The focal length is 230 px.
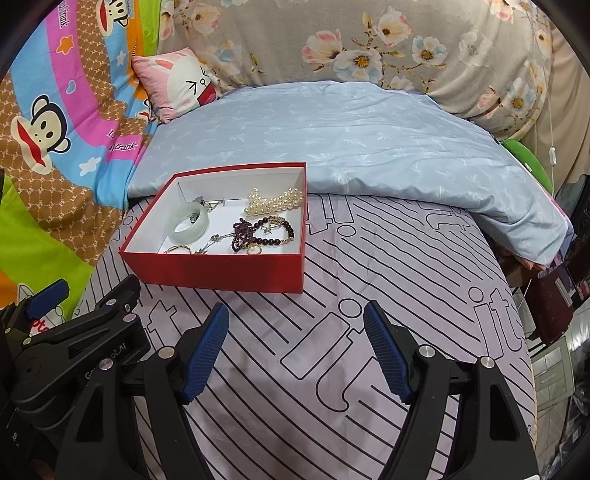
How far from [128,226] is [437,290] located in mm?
513

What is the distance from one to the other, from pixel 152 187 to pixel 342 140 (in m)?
0.406

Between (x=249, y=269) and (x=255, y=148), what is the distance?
0.311 metres

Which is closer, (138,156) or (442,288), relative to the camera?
(442,288)

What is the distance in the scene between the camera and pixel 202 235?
12.66 inches

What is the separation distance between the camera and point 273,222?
327mm

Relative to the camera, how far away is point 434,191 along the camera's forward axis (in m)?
0.333

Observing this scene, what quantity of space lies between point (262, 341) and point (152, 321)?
0.143 meters

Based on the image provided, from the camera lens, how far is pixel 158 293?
255 mm

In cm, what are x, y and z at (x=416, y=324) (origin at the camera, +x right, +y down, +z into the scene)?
(13.1, 8.2, 21.4)

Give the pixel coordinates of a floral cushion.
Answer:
[369, 44]

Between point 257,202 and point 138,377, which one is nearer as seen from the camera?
point 138,377

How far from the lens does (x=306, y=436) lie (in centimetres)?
15.2

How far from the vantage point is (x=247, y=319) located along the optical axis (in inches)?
9.13

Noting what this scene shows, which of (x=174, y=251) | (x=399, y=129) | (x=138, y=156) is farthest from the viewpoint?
(x=399, y=129)

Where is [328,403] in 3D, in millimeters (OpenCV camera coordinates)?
(29, 141, 172)

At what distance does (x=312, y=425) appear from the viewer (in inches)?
6.25

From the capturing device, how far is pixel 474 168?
0.397m
